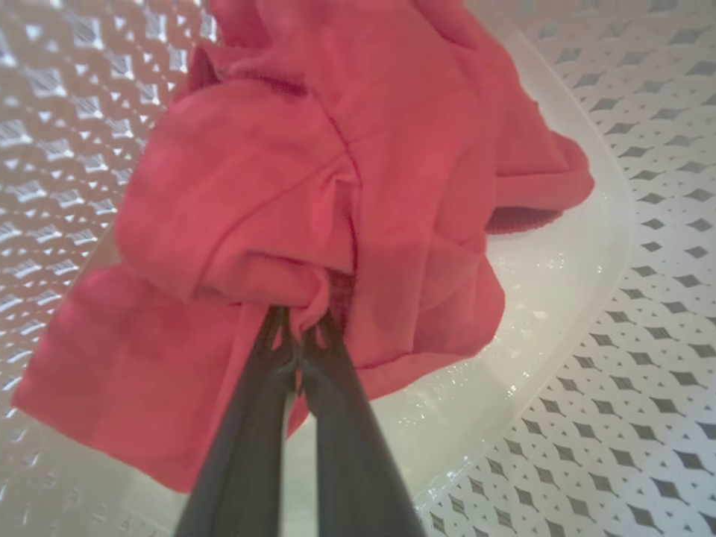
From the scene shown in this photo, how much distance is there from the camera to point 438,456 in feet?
0.607

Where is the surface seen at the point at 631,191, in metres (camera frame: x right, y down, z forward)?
(0.101, -0.029, 0.146)

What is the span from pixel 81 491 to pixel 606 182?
0.783 feet

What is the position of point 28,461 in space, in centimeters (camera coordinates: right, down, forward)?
(-11.8, 7.0, 11.6)

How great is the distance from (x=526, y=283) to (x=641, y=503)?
9.0cm

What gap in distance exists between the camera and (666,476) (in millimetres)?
140

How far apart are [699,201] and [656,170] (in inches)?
0.64

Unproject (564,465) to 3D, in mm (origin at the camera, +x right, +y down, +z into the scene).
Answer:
(85, 82, 163)

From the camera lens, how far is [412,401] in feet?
0.582

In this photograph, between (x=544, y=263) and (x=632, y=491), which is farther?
(x=544, y=263)

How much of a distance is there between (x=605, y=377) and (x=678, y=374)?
0.025 meters

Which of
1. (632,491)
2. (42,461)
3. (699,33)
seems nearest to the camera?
(699,33)

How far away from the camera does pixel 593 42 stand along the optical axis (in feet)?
0.365

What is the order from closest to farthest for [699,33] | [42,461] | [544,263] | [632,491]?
[699,33] → [42,461] → [632,491] → [544,263]

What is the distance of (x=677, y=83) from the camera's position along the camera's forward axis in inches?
4.24

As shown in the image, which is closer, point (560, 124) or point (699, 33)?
point (699, 33)

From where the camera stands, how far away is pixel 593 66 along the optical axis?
11.8cm

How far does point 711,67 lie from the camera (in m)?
0.099

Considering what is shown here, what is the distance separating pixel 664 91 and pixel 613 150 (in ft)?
0.092

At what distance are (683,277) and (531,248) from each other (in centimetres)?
5.3

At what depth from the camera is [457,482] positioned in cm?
18.2

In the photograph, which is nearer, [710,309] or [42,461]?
[42,461]

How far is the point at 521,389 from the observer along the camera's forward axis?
18.6 centimetres
